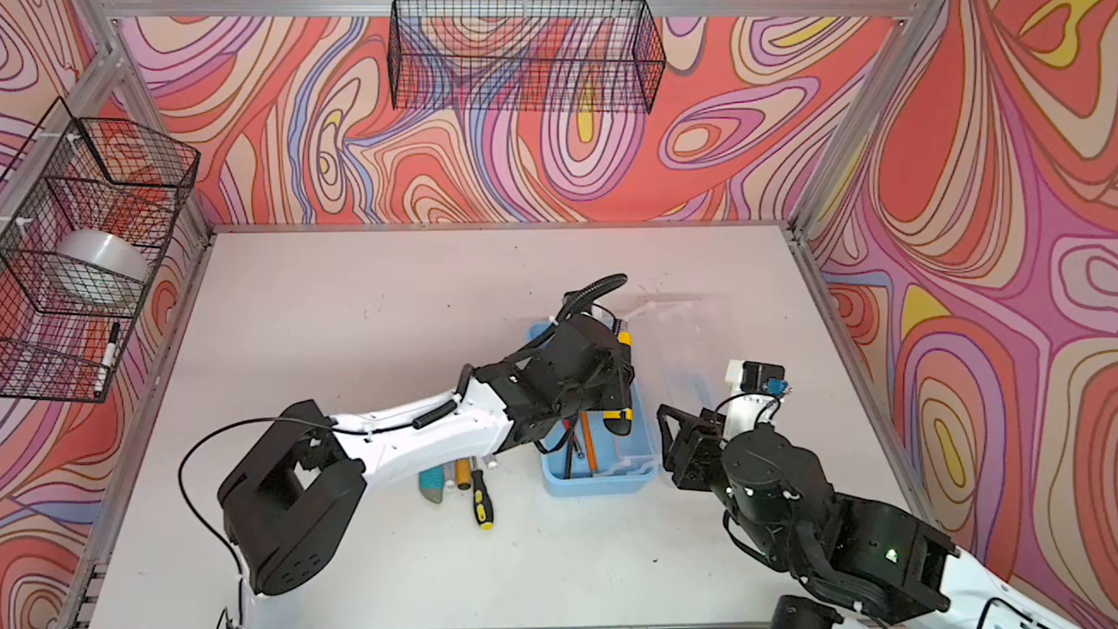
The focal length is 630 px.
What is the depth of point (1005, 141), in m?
0.792
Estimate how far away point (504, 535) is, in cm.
86.2
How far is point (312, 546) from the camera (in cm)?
47.8
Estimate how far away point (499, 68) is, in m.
1.037
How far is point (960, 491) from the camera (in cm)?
87.1
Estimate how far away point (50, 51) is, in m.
0.841
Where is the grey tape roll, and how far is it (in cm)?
(103, 271), 71.2 cm
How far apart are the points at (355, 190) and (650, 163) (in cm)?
56.3
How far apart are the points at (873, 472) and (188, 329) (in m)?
1.118
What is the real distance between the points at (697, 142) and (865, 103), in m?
0.269
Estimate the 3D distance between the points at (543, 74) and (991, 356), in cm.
74.7
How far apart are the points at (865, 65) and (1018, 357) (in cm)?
51.5
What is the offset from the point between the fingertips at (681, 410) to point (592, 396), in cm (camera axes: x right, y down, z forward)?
-10.1, -1.4, 0.8
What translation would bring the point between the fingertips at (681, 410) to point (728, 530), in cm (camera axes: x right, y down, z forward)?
1.0, 9.6, -11.0
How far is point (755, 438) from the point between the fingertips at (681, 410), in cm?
18.9
